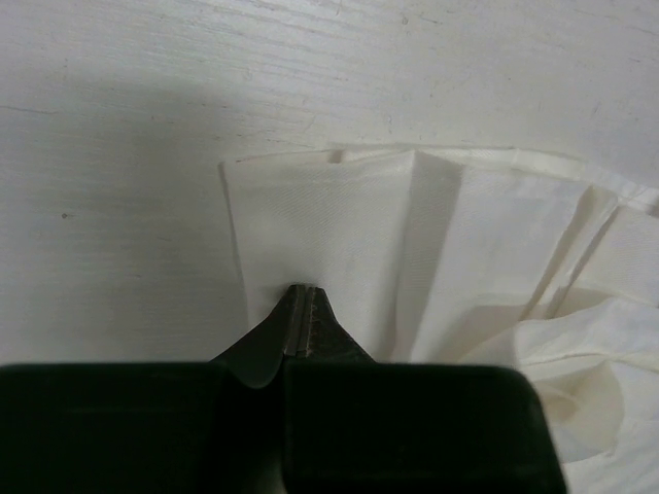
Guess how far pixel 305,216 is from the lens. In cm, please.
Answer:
13.7 cm
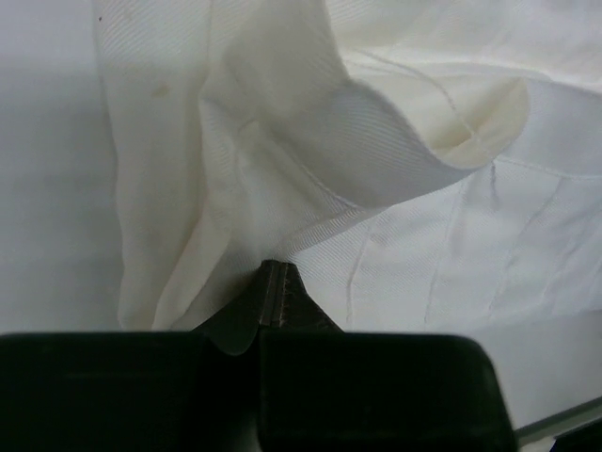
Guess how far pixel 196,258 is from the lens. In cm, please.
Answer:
14.2 cm
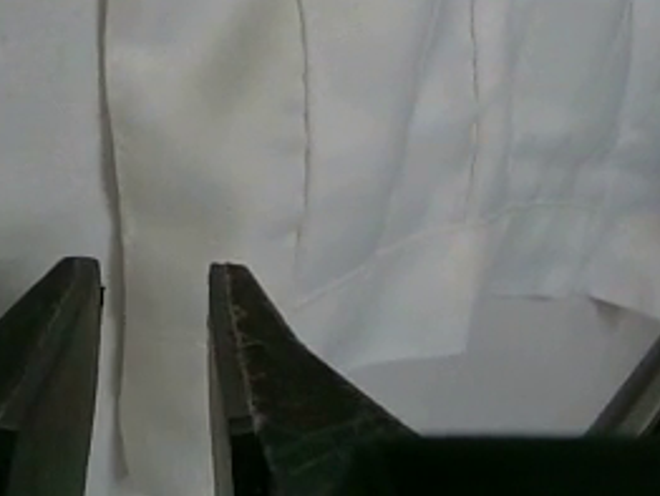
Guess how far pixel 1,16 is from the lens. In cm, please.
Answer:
14.4 cm
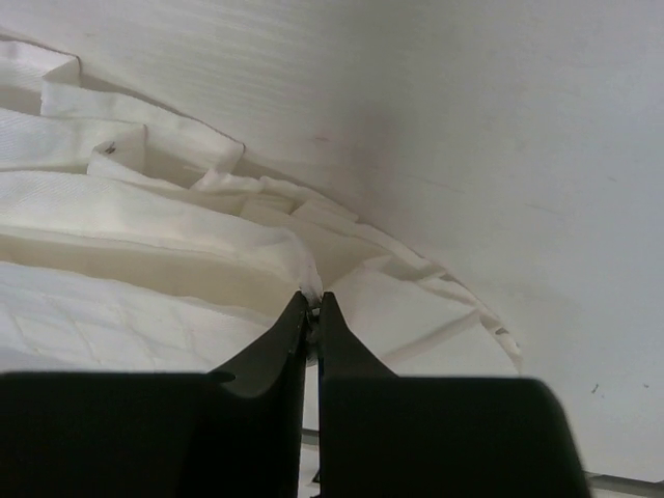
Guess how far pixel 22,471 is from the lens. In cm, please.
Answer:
2.9 cm
